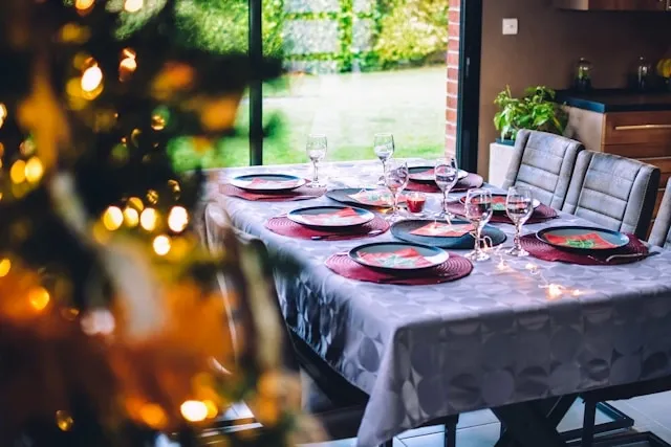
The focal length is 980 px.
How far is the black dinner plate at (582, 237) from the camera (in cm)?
256.7
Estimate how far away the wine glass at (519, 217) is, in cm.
242.8
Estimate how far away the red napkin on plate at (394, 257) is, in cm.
233.0
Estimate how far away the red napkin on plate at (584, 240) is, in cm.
252.0
